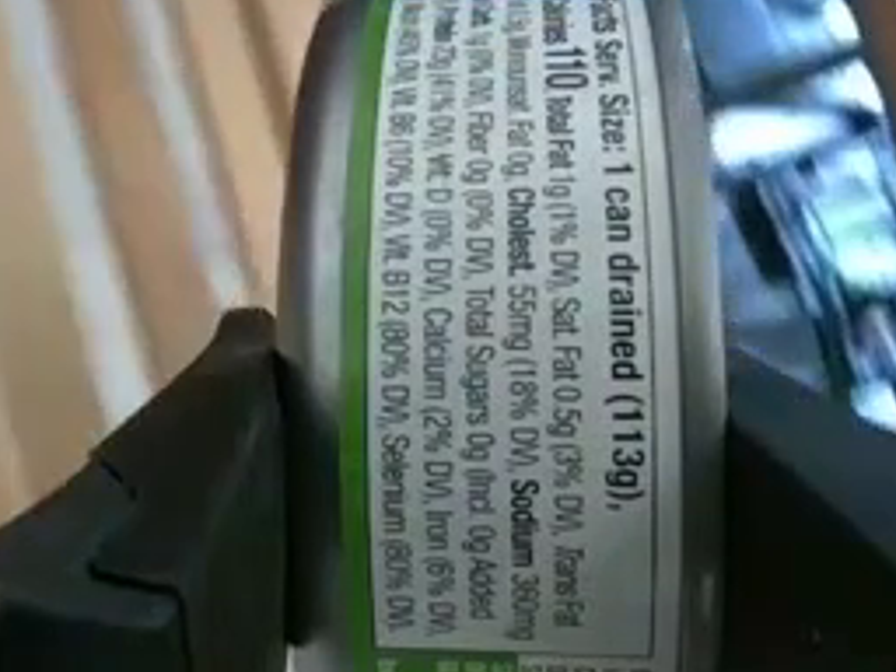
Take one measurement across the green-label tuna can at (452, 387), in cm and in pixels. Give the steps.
True span ≈ 3.3 cm
Edge pixels: (292, 395), (722, 375)
Span in pixels = √((722 - 292)² + (395 - 375)²) = 430 px
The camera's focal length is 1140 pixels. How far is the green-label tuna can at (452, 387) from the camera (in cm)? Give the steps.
Distance from the camera = focal length × true span / span in pixels = 1140 × 3.3 / 430 = 8.7 cm
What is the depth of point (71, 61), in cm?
18.8
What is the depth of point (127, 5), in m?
0.202
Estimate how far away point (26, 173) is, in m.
0.174
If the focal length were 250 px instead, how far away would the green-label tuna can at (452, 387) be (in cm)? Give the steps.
Distance from the camera = focal length × true span / span in pixels = 250 × 3.3 / 430 = 1.9 cm
